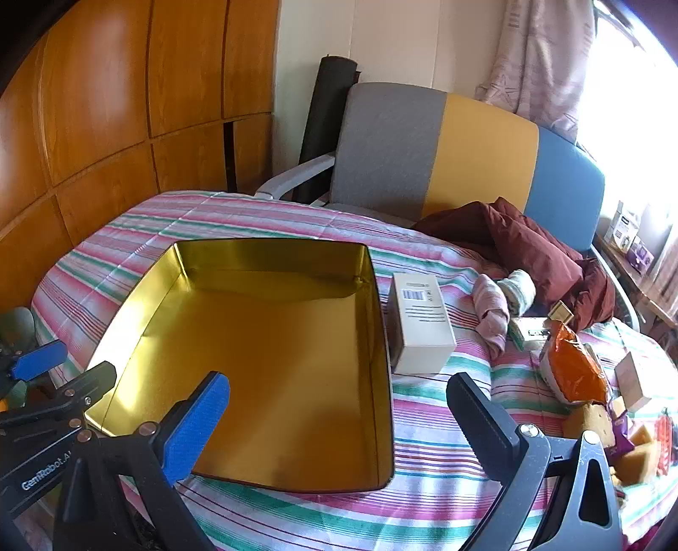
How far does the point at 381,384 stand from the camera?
21.1 centimetres

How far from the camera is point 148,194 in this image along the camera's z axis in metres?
0.659

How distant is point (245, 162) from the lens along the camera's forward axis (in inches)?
42.06

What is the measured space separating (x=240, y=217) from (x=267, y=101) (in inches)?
37.51

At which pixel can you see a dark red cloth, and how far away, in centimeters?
[529, 246], 35.0 centimeters

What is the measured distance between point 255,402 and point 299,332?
0.094m

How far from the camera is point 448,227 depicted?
493 millimetres

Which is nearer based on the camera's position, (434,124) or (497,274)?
(497,274)

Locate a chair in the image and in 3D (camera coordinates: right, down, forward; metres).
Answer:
(423, 144), at (0.306, -0.524, 0.766)

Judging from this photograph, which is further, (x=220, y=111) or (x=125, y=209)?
(x=220, y=111)

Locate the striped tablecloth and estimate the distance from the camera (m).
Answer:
(423,509), 0.151 m

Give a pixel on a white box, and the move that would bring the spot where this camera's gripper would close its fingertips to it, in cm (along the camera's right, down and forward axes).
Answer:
(421, 324), offset (7.9, -0.8, 10.6)

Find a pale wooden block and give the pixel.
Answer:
[633,379]

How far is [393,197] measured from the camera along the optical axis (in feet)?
2.964

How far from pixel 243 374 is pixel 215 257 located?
0.182 m

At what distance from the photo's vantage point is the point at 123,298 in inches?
11.71

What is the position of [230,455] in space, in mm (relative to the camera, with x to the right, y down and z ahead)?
(-90, 137, 179)

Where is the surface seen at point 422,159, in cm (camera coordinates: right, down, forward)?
(30.3, -47.7, 79.3)

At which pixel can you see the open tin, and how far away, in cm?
(271,339), 27.5 cm

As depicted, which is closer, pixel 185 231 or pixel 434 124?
pixel 185 231

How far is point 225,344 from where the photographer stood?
264mm

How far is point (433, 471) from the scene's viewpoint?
17.8 cm

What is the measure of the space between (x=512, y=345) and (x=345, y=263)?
0.249m
